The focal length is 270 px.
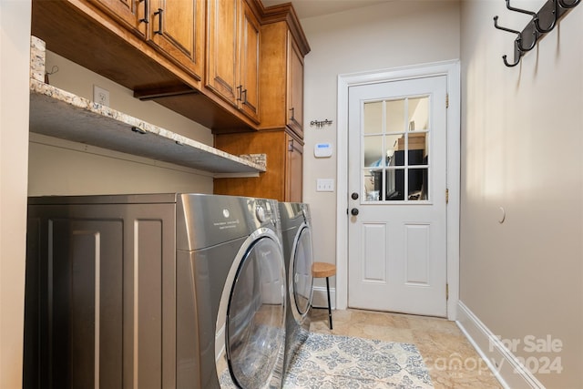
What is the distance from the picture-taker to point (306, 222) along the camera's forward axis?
1840 mm

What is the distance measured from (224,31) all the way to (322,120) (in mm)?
1203

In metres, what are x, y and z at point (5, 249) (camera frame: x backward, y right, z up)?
(-0.52, -0.54, -0.10)

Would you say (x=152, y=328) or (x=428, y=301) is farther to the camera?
(x=428, y=301)

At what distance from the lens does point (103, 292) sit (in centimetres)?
72

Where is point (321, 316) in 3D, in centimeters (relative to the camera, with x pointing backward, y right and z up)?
(-229, 25, -102)

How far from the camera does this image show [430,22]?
229cm

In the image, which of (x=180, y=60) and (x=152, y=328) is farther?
(x=180, y=60)

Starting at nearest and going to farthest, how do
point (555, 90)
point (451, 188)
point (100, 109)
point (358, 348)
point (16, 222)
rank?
point (16, 222), point (100, 109), point (555, 90), point (358, 348), point (451, 188)

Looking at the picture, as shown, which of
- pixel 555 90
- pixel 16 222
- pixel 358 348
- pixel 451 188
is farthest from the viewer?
pixel 451 188

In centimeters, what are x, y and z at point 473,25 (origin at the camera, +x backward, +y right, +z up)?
(-192, 128, 120)

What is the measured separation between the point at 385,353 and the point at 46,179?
6.45 feet

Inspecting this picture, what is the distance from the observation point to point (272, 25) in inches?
81.0

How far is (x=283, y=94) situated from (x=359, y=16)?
1.14m

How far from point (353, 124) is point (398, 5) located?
1.06 metres

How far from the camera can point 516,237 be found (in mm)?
1323

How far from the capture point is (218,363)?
2.42 feet

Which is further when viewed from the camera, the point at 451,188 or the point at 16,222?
the point at 451,188

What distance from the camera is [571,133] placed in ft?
3.21

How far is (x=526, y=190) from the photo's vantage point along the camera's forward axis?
1245mm

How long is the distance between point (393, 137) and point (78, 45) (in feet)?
7.12

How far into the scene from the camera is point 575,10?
968 millimetres

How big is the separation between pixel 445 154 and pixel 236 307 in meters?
2.12
